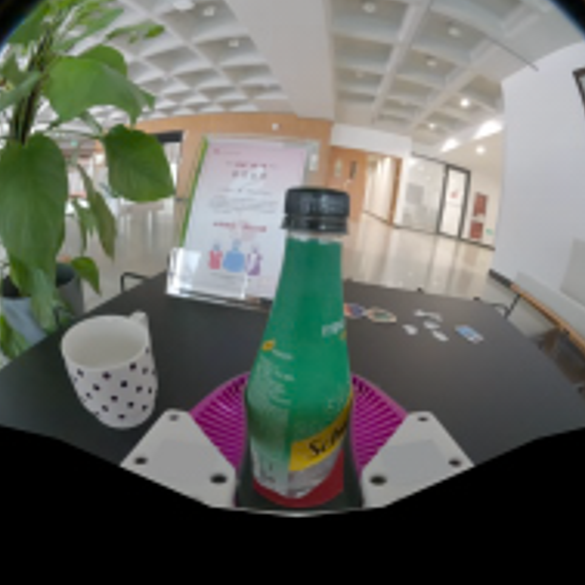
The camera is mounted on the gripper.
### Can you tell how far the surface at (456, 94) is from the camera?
3.138 m or so.

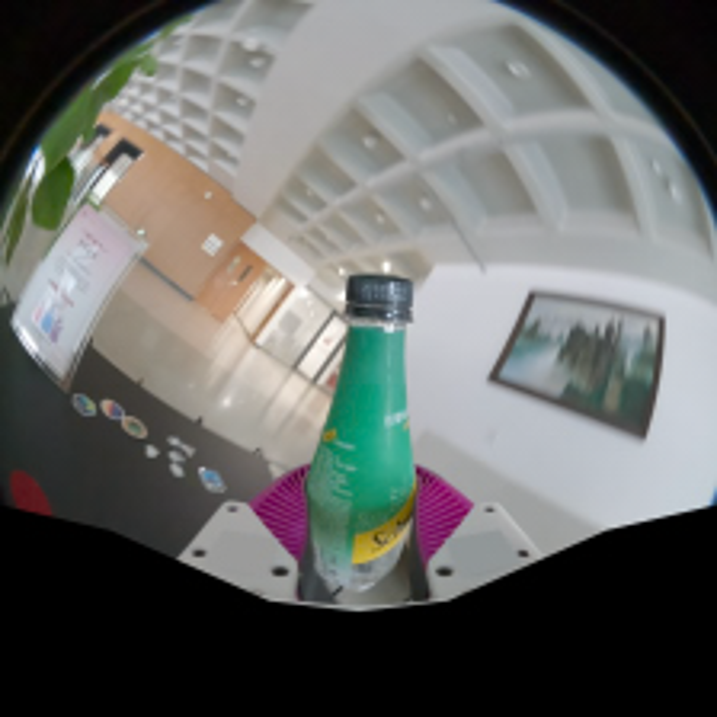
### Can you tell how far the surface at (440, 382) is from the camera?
2.763 m or so.

